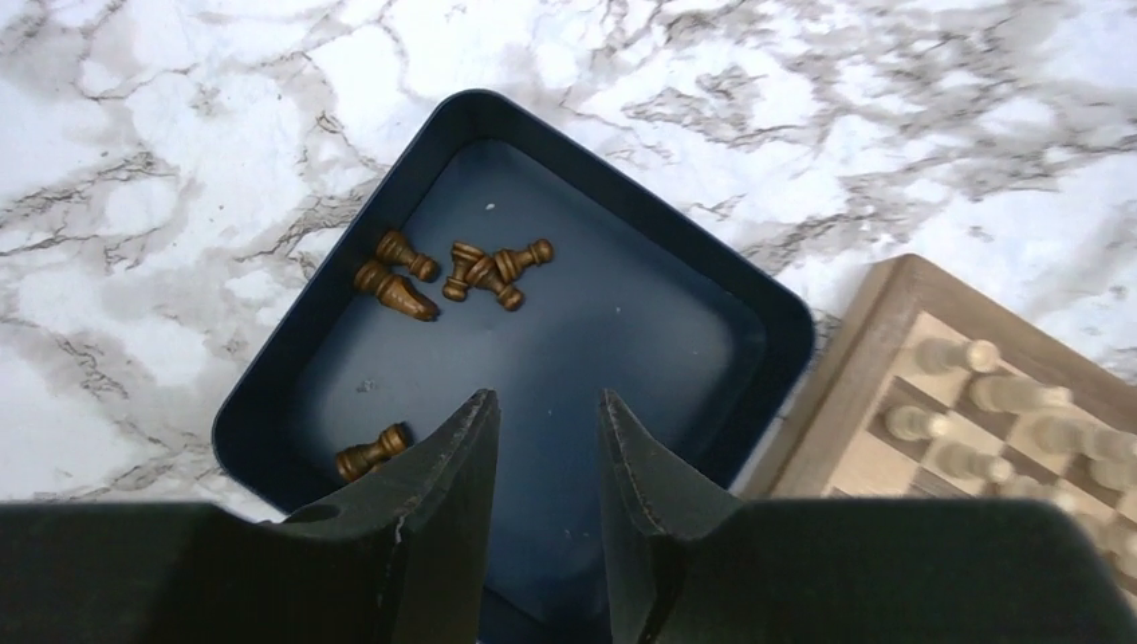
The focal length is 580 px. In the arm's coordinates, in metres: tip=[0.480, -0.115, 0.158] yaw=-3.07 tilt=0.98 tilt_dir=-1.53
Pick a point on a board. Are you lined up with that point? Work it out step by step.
Board: pixel (834, 452)
Going straight down, the gripper lands at: (543, 398)
Offset right in the picture ≈ 0.132 m
Offset up in the picture ≈ -0.024 m
Picture right, in the arm's axes = (cos(yaw), sin(yaw)) = (cos(-3.07), sin(-3.07)) = (-0.997, -0.072)
Picture up, in the arm's axes = (-sin(yaw), cos(yaw)) = (0.072, -0.997)
Move = offset right * picture right + offset up * picture up = 0.132 * (-0.997, -0.072) + (-0.024) * (0.072, -0.997) = (-0.133, 0.014) m
Target = tip + move = (0.480, -0.115) + (-0.133, 0.014) = (0.347, -0.101) m
Distance to move = sqrt((-0.133)^2 + 0.014^2) = 0.134 m
Lined up (within 0.02 m)? 0.134 >= 0.02, so no
